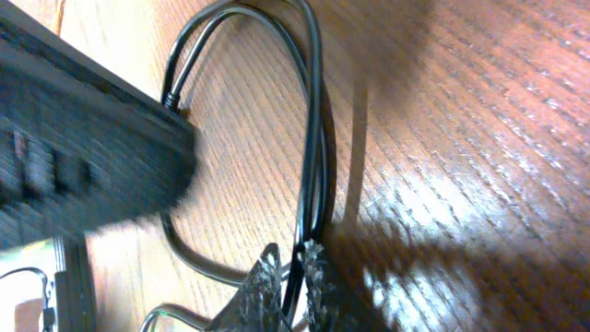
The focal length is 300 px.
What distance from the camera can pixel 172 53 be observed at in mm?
162

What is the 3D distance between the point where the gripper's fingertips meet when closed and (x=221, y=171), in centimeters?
5.8

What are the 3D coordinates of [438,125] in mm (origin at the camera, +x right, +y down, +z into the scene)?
(34, -9, 68)

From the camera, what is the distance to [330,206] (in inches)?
3.54

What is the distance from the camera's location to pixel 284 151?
0.104 metres

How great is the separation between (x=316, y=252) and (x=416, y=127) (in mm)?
43

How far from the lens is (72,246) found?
331mm

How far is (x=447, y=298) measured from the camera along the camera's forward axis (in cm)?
6.7

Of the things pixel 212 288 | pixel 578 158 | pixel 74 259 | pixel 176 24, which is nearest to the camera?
pixel 578 158

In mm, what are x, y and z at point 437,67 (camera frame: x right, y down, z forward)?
(33, -22, 69)

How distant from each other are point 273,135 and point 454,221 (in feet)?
0.212

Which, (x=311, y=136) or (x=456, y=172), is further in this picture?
(x=311, y=136)

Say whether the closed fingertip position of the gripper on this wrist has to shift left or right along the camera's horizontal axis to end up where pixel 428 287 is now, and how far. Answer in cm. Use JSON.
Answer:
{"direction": "right", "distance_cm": 3.2}

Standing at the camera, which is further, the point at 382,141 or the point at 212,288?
the point at 212,288

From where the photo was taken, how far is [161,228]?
0.584 ft

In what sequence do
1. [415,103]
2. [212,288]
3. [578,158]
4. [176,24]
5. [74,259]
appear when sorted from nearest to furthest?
[578,158] < [415,103] < [212,288] < [176,24] < [74,259]

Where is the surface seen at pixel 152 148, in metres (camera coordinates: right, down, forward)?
(-0.026, -0.003, 0.055)

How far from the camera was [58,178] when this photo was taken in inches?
2.04

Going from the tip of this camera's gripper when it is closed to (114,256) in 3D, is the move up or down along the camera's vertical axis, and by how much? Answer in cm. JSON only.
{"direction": "down", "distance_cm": 4.2}

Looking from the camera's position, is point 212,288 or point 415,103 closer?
point 415,103

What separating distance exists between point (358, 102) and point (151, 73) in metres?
0.159

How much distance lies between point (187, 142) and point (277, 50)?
0.060 meters

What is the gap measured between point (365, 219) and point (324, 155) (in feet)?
0.074

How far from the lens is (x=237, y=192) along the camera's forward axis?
12.4 centimetres

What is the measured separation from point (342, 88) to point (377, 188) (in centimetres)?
3.1

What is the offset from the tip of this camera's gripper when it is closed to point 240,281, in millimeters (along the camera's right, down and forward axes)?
(-21, 13, 26)

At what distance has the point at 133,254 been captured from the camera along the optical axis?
8.40 inches
